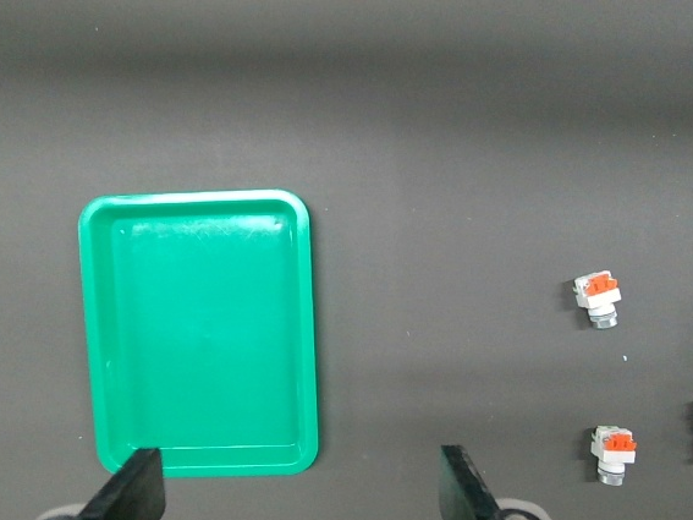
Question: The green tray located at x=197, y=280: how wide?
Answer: roughly 0.264m

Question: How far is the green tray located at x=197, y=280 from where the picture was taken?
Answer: roughly 0.566m

